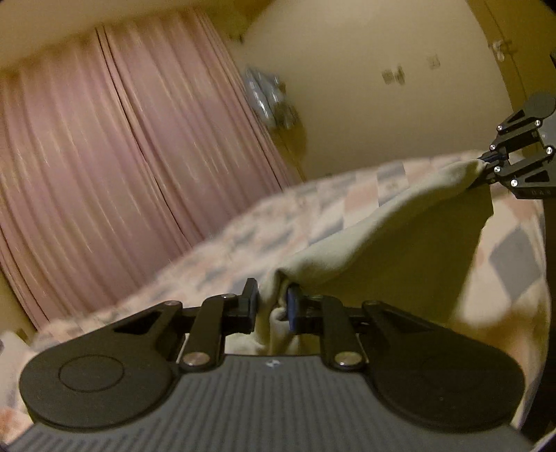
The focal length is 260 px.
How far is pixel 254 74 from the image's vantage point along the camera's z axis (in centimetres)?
214.0

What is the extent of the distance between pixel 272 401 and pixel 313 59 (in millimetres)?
2550

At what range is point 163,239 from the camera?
73.41 inches

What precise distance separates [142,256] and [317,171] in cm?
195.4

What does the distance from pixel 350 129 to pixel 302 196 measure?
113.5cm

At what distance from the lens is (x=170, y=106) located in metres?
1.84

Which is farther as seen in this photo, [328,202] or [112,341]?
[328,202]

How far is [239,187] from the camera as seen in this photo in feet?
7.12

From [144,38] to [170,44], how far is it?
26.1 cm

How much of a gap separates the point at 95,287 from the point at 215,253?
1.16 metres

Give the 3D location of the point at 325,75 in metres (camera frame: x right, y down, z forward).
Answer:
(0.463, -1.345, 2.049)

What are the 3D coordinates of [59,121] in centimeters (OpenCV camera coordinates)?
(-168.9, -81.3, 142.2)

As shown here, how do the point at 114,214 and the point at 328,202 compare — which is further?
the point at 114,214

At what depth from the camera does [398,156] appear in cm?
198.4

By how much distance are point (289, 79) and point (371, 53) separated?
37.44 inches

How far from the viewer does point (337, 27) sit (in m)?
1.68

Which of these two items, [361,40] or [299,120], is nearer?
[361,40]

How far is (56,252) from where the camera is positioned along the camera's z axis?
1.45 metres

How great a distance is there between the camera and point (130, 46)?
1576 mm

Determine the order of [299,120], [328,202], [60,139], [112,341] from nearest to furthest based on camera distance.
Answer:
[112,341] → [328,202] → [60,139] → [299,120]

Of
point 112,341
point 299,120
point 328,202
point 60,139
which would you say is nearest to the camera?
point 112,341

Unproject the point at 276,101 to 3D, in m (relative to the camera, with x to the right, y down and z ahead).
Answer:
(0.028, -1.117, 2.193)

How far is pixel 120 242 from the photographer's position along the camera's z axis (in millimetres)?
1708
